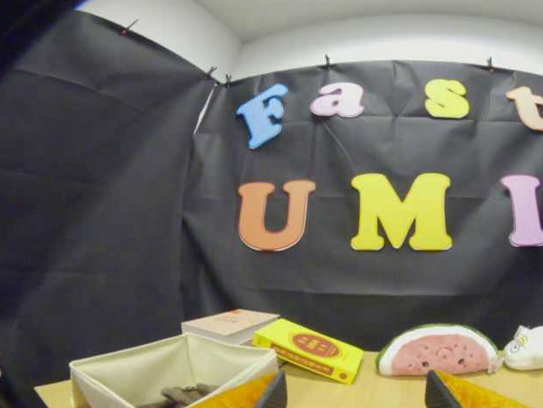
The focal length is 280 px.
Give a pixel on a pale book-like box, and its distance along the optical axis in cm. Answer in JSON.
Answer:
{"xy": [231, 324], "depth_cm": 70.7}

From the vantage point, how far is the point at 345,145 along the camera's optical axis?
3.455 ft

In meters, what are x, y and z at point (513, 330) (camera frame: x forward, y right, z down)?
(0.581, 0.793, 0.476)

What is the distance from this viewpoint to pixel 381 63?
108.5cm

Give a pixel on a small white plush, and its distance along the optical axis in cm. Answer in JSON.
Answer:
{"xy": [539, 347], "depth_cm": 32.1}

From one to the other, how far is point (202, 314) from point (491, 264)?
1.17 m

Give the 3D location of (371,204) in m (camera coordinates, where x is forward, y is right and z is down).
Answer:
(0.948, 0.350, -0.001)

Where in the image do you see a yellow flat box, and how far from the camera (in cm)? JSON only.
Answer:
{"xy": [309, 351], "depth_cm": 56.2}

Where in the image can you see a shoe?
[179,397]

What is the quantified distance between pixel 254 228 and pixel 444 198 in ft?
2.39

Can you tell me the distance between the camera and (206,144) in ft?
4.20

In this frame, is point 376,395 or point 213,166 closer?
point 376,395

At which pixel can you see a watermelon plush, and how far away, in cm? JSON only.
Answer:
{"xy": [440, 351], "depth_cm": 45.7}

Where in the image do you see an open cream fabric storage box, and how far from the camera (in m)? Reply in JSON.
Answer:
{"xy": [149, 367], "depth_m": 0.369}

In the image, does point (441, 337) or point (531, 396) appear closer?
point (531, 396)

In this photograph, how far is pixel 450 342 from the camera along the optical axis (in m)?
0.46

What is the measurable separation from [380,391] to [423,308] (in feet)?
1.44

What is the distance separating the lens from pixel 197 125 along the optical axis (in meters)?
1.33

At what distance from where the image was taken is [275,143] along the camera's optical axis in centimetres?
119.3

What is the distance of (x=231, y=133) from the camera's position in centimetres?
129.3

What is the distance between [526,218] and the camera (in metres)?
0.67

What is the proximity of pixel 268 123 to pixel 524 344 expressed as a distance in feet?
4.32

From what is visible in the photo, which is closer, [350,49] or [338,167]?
[338,167]
